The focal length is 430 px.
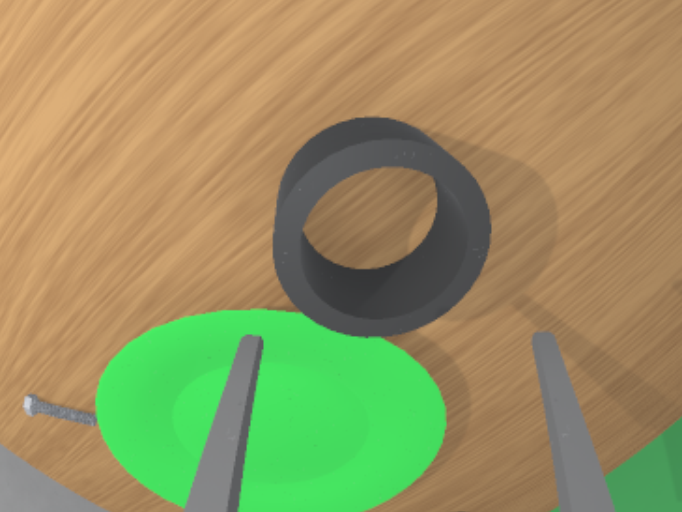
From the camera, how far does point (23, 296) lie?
0.24 meters

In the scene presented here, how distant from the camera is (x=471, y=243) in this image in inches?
7.57

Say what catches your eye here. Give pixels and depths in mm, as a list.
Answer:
- bolt [56,410]: 275 mm
- plate [305,421]: 303 mm

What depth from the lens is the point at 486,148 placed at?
0.22 meters

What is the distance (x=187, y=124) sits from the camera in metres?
0.20

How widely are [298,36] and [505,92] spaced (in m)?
0.11

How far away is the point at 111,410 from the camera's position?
0.27 metres

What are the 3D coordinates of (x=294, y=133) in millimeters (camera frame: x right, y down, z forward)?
(-24, -60, 208)

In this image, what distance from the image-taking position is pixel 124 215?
21.9cm

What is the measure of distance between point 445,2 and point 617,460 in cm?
55.4

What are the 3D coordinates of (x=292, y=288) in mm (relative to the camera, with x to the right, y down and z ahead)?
(-22, 15, 194)

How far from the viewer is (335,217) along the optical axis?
23.2 centimetres

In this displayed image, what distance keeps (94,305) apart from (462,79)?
0.833ft

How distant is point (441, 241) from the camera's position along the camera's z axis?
22.3 cm

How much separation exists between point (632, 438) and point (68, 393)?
0.58 metres
